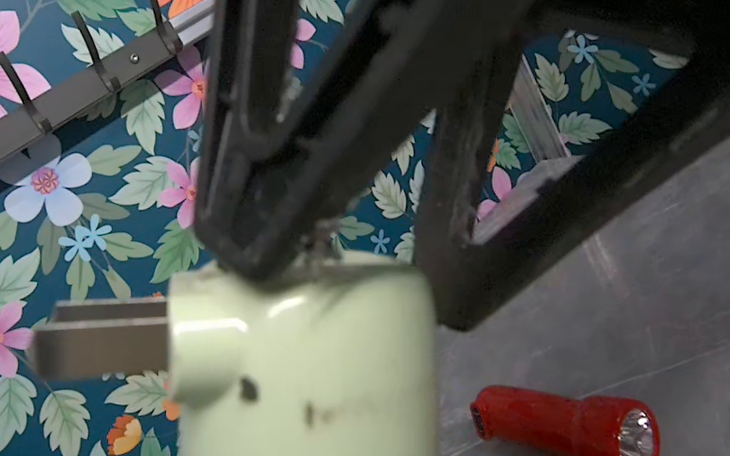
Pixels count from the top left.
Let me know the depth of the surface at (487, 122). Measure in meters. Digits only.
0.109

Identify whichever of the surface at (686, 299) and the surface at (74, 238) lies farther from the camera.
surface at (74, 238)

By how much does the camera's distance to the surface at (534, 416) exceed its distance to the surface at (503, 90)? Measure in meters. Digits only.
0.288

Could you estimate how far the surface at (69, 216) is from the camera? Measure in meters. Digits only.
0.556

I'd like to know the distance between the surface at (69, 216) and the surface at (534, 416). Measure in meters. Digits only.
0.460

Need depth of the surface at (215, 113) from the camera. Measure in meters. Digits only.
0.073

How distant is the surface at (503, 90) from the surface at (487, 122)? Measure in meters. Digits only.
0.007

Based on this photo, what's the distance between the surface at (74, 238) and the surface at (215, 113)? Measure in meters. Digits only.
0.559

